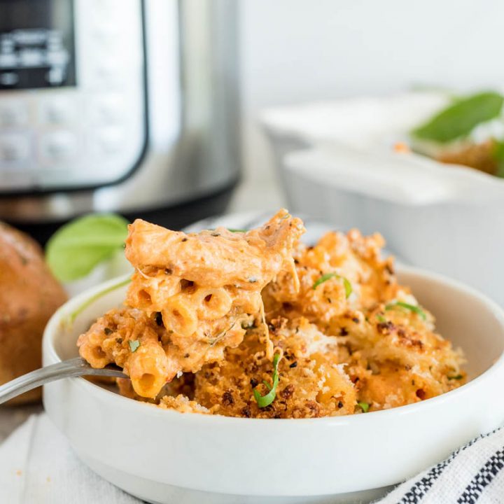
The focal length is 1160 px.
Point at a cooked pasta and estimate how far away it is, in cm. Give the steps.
Position in the image: (297, 342)
Opposite edges: (98, 320), (459, 351)
Span in the image = sqrt((459 - 98)^2 + (351 - 320)^2) = 362 px
True span ≈ 13.4 cm
Distance from the camera = focal length * true span / span in the image = 1160 * 13.4 / 362 = 42.9 cm
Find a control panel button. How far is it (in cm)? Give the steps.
Position in the image: (59, 145)
Opposite edges: (41, 149), (76, 143)
Span in the image = sqrt((76 - 41)^2 + (149 - 143)^2) = 36 px
True span ≈ 2.0 cm
Distance from the camera = focal length * true span / span in the image = 1160 * 2.0 / 36 = 64.4 cm
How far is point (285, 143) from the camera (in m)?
0.720
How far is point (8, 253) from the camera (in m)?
0.539
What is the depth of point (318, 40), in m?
0.896
